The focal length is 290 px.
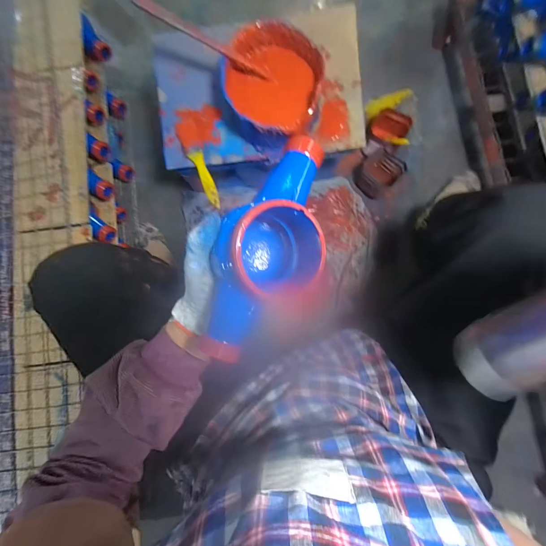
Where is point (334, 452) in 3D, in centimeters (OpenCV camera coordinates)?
(5.1, 15.0, 23.8)

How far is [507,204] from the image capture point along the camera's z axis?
302 mm

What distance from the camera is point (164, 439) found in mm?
307

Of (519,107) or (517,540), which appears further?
(519,107)

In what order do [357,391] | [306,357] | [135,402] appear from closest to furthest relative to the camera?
[135,402], [357,391], [306,357]

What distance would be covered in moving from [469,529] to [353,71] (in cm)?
62.9

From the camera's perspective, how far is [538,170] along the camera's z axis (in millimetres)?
591

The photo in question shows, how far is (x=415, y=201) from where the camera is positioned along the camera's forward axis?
771 mm

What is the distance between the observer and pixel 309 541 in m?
0.143

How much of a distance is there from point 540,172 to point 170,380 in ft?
2.565

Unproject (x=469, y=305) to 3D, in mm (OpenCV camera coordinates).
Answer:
(224, 37, 326)

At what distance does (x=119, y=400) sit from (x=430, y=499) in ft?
0.866

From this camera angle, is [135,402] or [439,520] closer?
[439,520]

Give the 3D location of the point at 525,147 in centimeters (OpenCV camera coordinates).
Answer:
(56.2, -27.9, 63.5)

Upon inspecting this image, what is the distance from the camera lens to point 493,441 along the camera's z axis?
37.2 centimetres

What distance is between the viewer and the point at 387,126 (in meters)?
0.720

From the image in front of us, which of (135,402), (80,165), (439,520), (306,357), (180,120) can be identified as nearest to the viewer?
(439,520)

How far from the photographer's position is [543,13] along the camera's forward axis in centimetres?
53.7

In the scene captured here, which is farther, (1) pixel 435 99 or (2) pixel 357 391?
(1) pixel 435 99

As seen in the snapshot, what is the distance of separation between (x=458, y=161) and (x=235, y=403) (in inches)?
32.70

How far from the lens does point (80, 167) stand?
23.58 inches

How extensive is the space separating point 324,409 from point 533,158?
69.8cm
